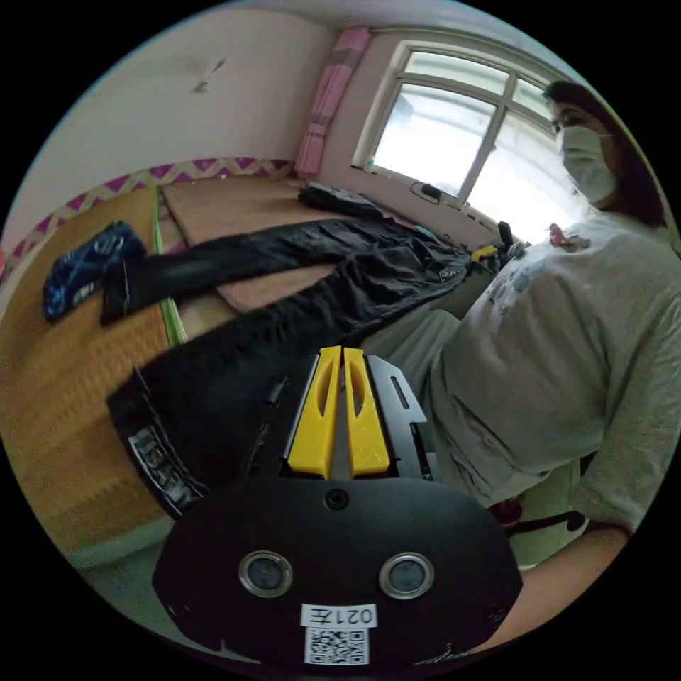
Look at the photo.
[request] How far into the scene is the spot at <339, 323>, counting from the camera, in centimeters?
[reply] ~33.7 centimetres
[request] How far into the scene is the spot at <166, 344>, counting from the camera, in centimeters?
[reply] ~20.0 centimetres
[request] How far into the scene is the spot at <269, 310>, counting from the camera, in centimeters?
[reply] ~30.6 centimetres
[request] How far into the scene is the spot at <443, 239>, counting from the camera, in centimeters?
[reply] ~136.8 centimetres
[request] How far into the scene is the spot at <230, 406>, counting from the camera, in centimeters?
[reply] ~19.4 centimetres
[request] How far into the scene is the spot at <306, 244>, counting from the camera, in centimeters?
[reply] ~52.7 centimetres
